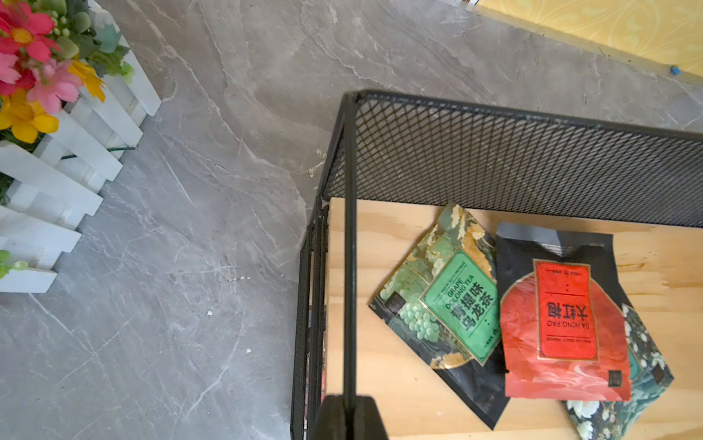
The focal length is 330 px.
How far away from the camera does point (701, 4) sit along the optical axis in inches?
18.32

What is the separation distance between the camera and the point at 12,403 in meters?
0.26

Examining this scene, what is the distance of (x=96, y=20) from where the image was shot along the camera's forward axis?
0.742 feet

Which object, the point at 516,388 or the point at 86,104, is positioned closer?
the point at 516,388

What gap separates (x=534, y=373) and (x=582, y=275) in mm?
63

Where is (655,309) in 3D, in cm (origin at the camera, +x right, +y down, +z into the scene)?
(19.2, 5.3, 21.3)

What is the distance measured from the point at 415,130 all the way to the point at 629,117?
0.54 metres

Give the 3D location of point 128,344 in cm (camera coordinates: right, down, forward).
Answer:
(-20.2, 10.6, 29.1)

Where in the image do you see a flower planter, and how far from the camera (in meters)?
(36, 182), 0.233 meters

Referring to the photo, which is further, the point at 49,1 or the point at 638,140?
the point at 49,1

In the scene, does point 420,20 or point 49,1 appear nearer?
point 49,1

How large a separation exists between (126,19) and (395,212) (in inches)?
14.77

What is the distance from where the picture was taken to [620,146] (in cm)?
14.8

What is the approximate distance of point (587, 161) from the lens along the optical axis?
160mm

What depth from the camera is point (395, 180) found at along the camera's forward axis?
0.17m

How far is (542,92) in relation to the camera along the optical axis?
1.533ft

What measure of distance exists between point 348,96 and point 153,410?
12.44 inches

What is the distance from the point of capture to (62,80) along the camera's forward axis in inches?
7.64
